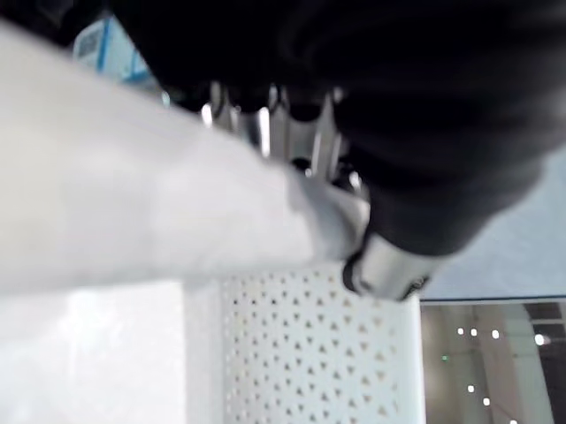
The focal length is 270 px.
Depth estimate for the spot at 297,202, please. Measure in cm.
6.7 centimeters
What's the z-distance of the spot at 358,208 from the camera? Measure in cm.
8.6 centimeters
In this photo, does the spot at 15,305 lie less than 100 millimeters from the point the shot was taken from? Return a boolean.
false
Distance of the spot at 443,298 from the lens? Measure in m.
0.578 meters
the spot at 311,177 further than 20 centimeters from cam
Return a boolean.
false
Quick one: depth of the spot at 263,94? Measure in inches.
3.2 inches
